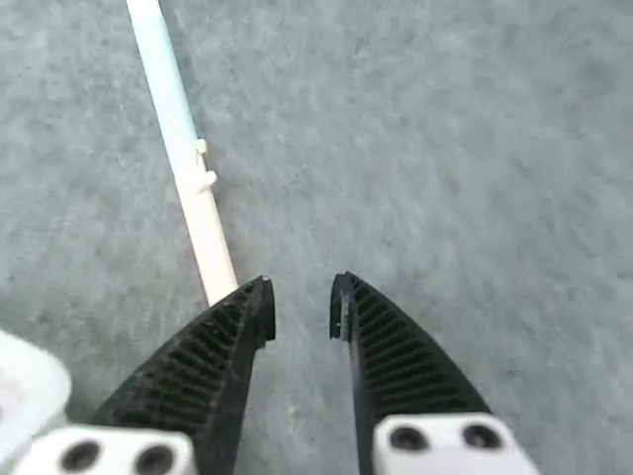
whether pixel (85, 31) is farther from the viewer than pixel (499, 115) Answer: no
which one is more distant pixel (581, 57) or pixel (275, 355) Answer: pixel (581, 57)
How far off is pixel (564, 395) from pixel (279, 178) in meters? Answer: 0.155 meters
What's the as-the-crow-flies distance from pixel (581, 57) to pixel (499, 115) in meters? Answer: 0.050 meters
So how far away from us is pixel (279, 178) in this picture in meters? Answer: 0.179 meters
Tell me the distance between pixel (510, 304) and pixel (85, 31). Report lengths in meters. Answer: 0.201 meters
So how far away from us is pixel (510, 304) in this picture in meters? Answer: 0.195 meters
